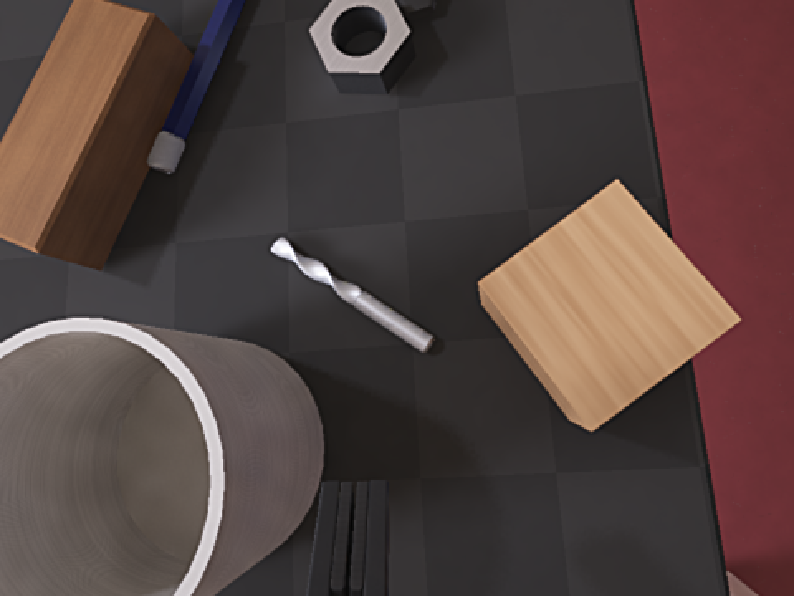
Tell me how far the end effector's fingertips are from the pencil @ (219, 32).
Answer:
Approximately 18.3 centimeters.
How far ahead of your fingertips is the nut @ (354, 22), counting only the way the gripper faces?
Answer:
Approximately 15.0 centimeters.
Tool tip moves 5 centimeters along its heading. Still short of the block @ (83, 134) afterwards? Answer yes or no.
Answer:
Yes.
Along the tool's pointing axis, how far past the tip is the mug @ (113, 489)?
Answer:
Approximately 5.7 centimeters.
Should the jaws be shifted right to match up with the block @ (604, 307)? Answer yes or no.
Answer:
Yes.
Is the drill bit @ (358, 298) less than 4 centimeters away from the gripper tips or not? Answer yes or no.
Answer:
No.
